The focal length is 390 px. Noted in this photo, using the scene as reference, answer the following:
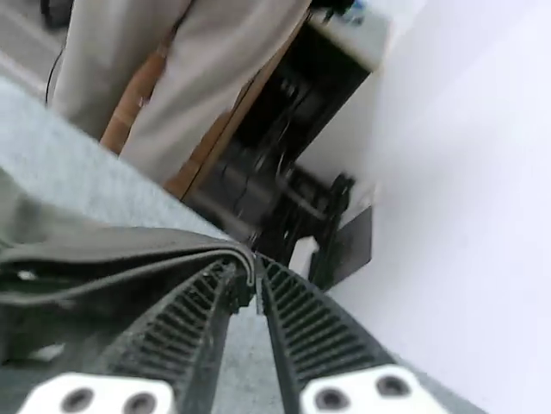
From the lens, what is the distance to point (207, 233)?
1.634ft

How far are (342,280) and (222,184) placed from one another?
0.56 meters

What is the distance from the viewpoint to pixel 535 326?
0.57m

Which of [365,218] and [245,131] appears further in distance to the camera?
[245,131]

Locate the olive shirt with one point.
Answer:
(112, 250)

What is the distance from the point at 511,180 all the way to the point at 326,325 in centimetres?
81.2

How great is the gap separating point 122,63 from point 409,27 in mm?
955

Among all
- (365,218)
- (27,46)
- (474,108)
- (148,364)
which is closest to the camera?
(148,364)

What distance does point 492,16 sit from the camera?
1.05 m

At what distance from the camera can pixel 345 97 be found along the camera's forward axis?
4.306 feet

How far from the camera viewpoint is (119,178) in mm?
484

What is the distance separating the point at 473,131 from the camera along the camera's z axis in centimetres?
96.3

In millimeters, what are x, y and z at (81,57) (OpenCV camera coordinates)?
(-350, -267, 727)

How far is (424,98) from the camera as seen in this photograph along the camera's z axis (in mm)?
1214

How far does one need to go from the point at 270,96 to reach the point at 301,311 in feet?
4.26

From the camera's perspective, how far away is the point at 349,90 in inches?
50.82

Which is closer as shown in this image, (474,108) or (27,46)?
(474,108)

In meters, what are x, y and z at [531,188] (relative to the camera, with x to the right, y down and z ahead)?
(0.474, -0.025, 0.713)
